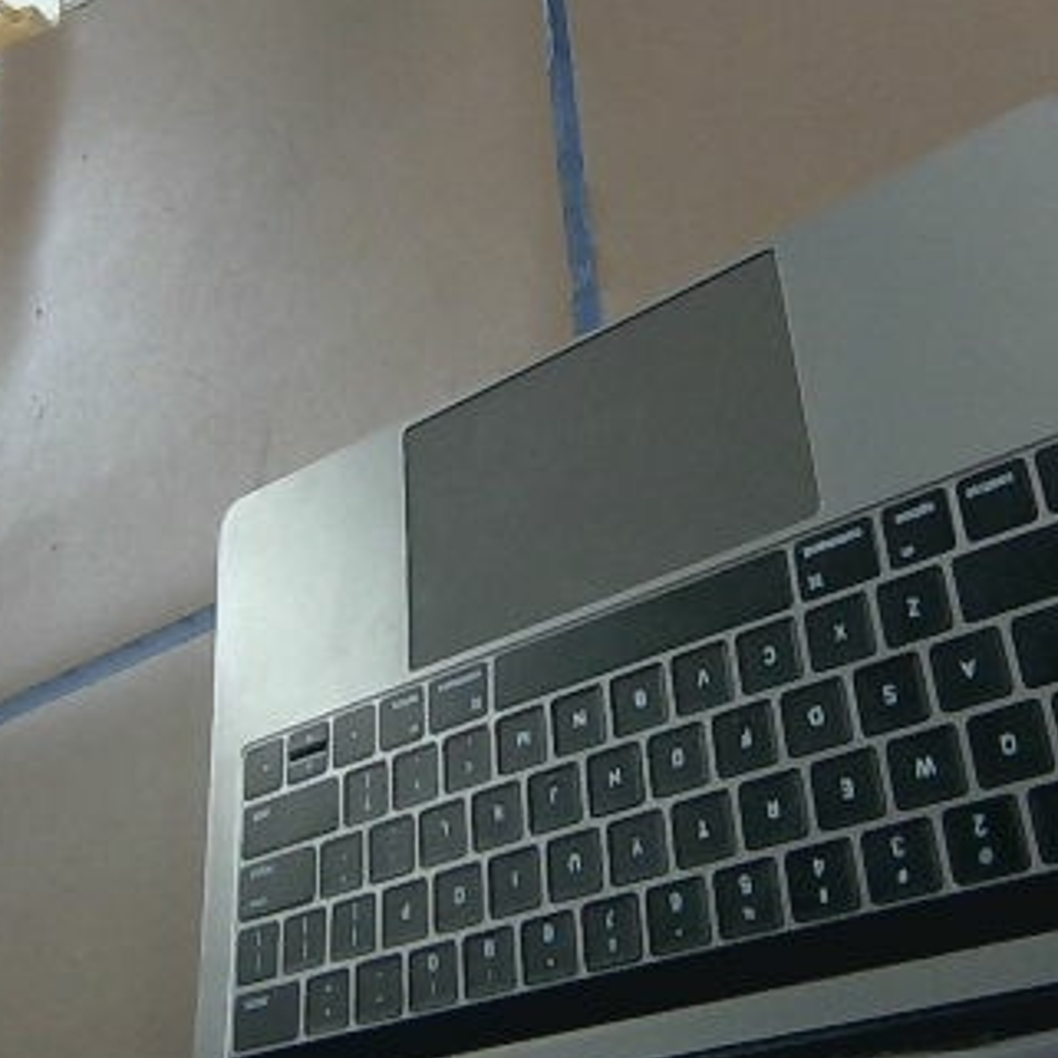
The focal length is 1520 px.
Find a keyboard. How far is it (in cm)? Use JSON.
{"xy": [898, 736], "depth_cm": 33.9}
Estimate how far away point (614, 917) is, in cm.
36.8
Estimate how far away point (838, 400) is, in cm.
38.5
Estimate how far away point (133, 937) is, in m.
0.492
